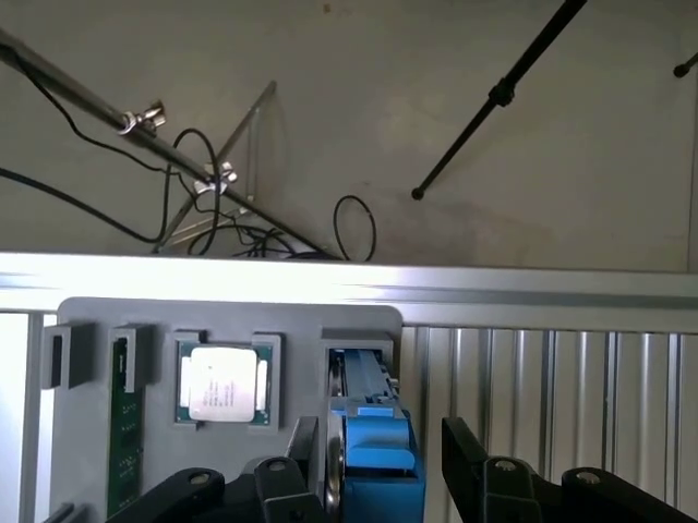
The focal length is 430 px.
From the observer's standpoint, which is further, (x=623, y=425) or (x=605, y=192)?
(x=605, y=192)

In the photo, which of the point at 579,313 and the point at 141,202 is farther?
the point at 141,202

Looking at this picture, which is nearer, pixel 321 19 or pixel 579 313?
pixel 579 313

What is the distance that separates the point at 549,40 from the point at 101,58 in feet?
3.572

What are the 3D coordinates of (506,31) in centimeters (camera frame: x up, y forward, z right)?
(62.9, 113.4, 42.3)

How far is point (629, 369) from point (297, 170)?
94.4 centimetres

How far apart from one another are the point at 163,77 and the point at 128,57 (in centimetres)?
10.8

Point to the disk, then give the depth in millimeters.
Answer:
(376,440), 107 millimeters

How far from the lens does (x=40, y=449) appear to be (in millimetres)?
261

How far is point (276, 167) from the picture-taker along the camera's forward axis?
1103 mm

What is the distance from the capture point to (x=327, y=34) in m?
1.116

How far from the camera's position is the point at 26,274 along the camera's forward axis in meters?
0.264

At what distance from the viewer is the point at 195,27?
111.4 cm

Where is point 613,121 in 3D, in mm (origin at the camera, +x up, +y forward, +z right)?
(388, 1133, 708)

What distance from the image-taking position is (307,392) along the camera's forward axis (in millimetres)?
260

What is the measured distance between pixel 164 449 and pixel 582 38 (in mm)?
1362

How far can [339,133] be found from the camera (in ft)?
3.646

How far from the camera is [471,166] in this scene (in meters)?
1.121
